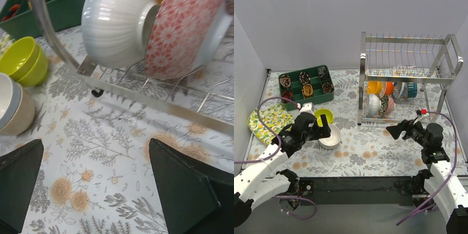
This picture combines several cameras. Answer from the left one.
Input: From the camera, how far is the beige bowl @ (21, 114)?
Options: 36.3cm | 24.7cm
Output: 36.3cm
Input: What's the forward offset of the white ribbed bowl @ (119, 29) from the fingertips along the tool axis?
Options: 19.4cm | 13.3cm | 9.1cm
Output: 13.3cm
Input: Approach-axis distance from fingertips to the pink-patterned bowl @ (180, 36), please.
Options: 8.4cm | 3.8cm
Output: 8.4cm
